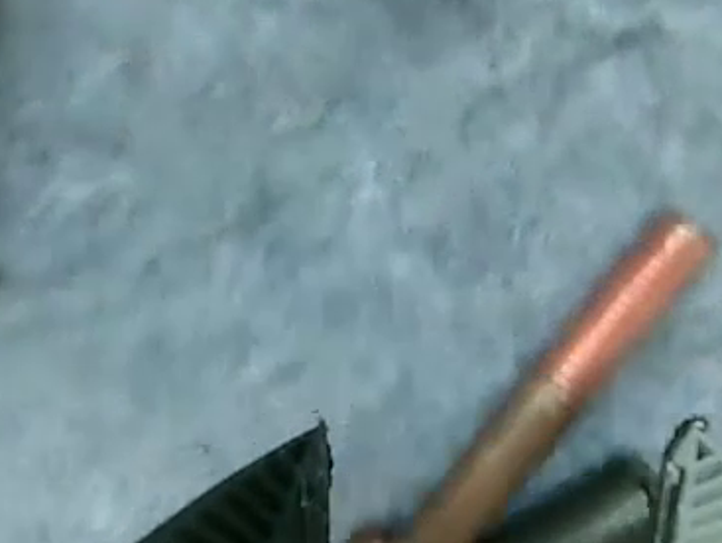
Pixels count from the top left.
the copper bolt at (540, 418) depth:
0.13 m.
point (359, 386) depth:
0.13 m.
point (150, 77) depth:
0.12 m.
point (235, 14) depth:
0.12 m.
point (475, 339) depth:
0.13 m.
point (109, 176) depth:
0.12 m.
